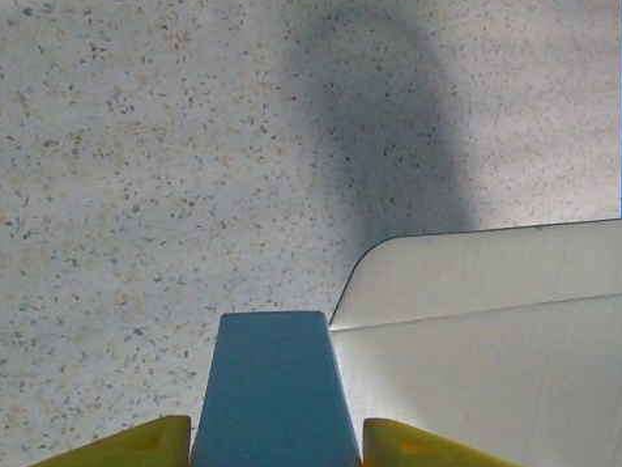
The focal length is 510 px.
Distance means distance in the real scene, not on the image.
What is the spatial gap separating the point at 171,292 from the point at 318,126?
0.425ft

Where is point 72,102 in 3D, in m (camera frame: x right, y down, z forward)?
(-0.102, -0.056, 0.211)

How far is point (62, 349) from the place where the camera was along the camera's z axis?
0.695ft

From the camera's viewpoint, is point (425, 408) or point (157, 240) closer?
point (425, 408)

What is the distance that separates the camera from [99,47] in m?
0.218

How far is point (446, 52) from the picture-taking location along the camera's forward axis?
1.242 ft

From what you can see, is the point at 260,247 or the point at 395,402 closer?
the point at 395,402

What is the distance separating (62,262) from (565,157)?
1.540 feet

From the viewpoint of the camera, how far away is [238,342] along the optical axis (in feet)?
0.404

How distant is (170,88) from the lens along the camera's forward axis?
0.240 m

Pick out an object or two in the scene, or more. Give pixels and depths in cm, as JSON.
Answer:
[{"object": "white sheet", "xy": [506, 366], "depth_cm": 18.0}]

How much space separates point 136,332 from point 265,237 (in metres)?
0.087

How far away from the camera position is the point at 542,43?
1.536 ft

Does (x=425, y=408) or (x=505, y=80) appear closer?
(x=425, y=408)

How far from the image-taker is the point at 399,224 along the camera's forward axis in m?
0.355

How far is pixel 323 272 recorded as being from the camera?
310mm

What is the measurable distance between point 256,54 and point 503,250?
0.170 m

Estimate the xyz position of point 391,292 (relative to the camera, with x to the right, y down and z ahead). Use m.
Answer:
(0.025, 0.018, 0.161)
